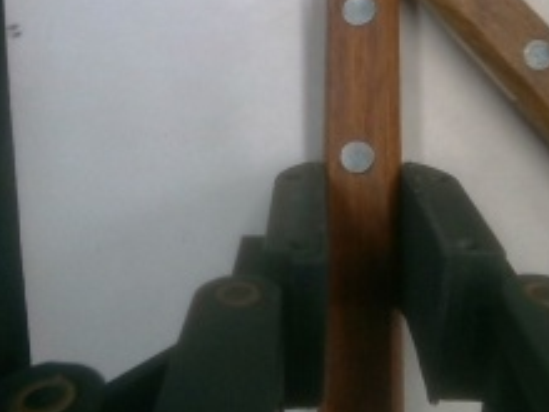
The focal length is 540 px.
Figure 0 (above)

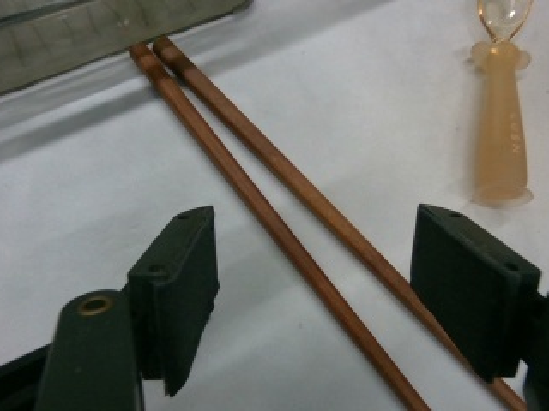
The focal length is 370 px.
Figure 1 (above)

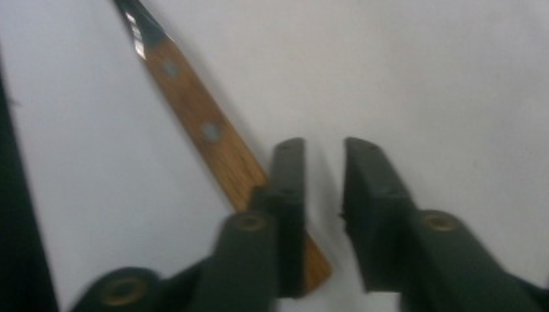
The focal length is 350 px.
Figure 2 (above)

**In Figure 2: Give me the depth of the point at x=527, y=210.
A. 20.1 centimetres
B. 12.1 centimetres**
B

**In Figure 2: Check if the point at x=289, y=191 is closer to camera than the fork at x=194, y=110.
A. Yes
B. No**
A

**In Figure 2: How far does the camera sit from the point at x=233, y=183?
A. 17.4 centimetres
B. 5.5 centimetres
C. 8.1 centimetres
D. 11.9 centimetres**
D

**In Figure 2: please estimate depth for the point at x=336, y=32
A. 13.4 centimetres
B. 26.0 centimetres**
A

